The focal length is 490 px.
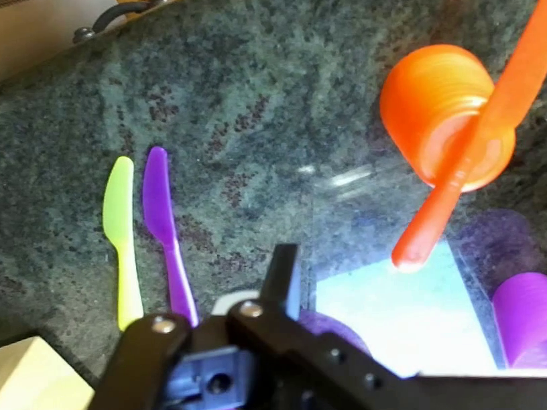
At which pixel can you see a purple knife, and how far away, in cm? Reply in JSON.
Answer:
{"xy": [158, 203], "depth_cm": 38.9}

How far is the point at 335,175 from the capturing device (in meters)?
0.366

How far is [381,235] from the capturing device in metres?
0.389

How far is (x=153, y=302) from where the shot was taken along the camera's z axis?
1.457 ft

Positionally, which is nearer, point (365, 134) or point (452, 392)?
point (452, 392)

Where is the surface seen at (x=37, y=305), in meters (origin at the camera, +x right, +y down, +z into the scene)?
(-0.202, 0.088, 0.456)

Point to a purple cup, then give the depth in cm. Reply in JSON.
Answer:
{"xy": [531, 310], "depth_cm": 35.1}

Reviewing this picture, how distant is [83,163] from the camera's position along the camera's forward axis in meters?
0.380

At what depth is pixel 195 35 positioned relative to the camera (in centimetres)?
32.5

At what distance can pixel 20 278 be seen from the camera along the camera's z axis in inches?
17.35

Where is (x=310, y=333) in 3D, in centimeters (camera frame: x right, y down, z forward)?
(0.7, 2.6, 9.8)

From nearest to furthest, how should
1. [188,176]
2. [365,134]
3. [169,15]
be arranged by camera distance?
1. [169,15]
2. [365,134]
3. [188,176]

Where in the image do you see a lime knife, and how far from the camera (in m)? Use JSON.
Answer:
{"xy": [118, 210], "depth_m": 0.395}

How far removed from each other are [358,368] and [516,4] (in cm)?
29.4

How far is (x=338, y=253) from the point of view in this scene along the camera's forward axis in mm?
401

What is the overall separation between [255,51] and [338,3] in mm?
61

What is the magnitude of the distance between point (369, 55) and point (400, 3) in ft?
0.121

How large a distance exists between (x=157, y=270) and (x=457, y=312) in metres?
0.263

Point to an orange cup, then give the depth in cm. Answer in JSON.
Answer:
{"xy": [427, 96], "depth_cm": 26.8}

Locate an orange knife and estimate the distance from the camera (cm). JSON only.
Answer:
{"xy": [521, 76], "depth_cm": 23.8}

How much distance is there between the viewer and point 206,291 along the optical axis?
43.3cm

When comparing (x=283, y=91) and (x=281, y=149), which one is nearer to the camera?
(x=283, y=91)
